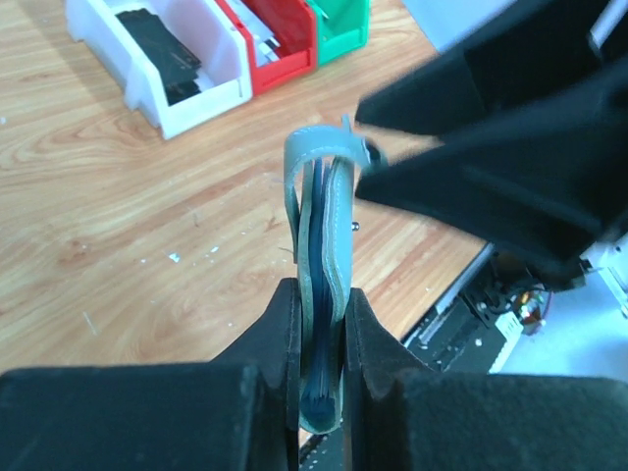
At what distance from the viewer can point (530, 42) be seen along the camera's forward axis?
14.9 cm

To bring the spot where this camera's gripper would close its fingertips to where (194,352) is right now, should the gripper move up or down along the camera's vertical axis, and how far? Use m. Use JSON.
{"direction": "down", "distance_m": 0.089}

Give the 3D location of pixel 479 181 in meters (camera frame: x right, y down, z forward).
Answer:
(0.053, -0.017, 0.134)

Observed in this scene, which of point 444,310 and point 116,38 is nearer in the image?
point 116,38

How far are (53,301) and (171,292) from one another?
0.095 meters

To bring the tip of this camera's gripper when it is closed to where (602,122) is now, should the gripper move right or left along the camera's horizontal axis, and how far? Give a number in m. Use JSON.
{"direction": "right", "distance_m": 0.071}

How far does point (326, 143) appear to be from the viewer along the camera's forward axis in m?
0.141

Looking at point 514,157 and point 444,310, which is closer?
point 514,157

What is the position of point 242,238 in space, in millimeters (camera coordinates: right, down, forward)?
(-76, 4, 460)

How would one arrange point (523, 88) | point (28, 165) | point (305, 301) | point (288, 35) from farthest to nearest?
point (288, 35) → point (28, 165) → point (523, 88) → point (305, 301)

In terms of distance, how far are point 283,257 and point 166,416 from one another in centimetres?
44.5

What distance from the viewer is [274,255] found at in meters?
0.471

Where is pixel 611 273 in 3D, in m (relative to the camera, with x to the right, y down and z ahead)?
(0.594, 0.075, 0.815)

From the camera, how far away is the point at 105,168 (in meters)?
0.415

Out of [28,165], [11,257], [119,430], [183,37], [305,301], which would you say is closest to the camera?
[119,430]

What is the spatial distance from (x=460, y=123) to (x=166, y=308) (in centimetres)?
31.9

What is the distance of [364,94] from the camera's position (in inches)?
25.04

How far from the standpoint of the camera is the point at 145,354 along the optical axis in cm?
37.7

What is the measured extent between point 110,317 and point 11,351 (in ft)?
0.238

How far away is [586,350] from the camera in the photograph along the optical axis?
695 millimetres

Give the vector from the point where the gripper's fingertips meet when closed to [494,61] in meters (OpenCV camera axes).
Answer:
(0.062, -0.085, 0.006)

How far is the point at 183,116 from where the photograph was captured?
432mm

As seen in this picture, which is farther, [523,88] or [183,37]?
[183,37]

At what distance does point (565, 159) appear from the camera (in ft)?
0.408

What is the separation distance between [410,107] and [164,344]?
1.036 feet

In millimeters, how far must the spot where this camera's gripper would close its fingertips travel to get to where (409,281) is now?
426

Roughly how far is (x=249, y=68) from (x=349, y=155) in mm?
376
